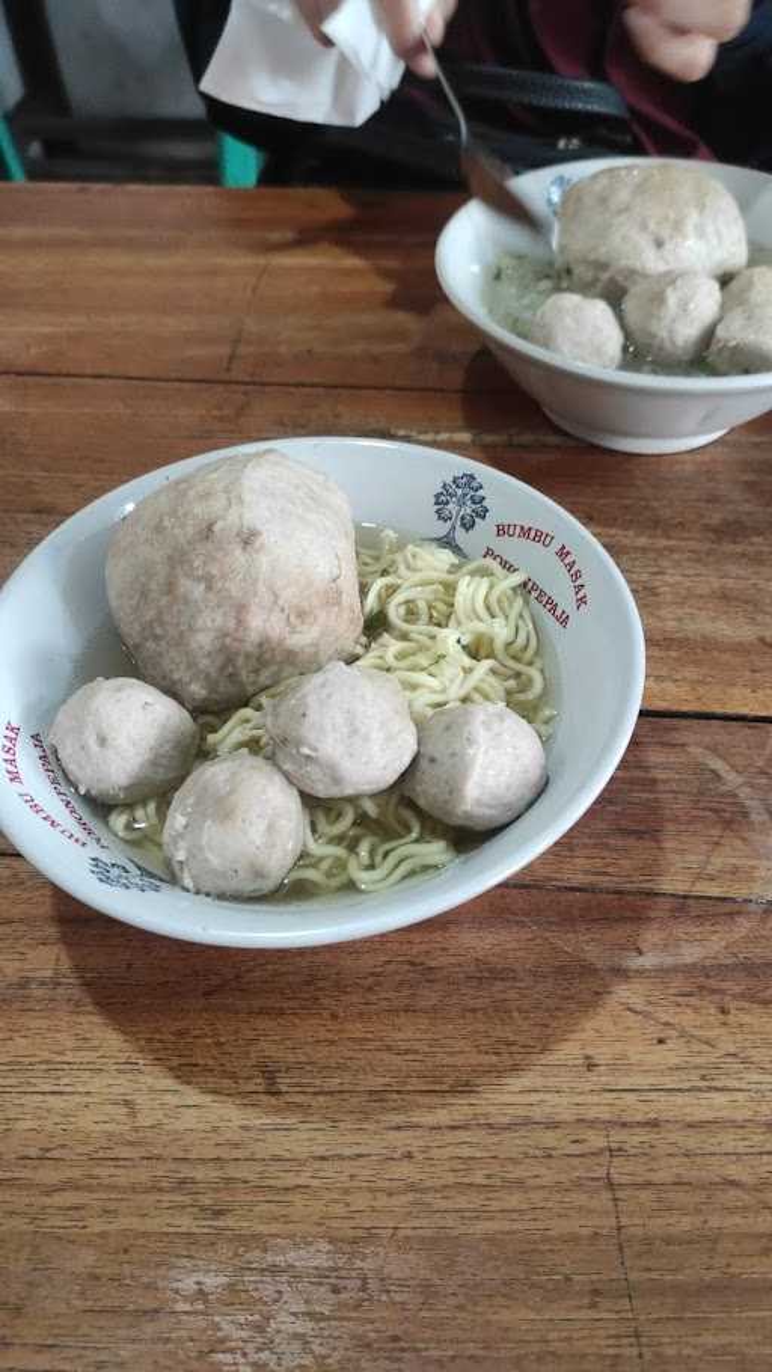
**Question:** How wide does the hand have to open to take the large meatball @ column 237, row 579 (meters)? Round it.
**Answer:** 0.08 m

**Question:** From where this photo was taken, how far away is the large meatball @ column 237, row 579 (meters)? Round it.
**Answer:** 0.39 m

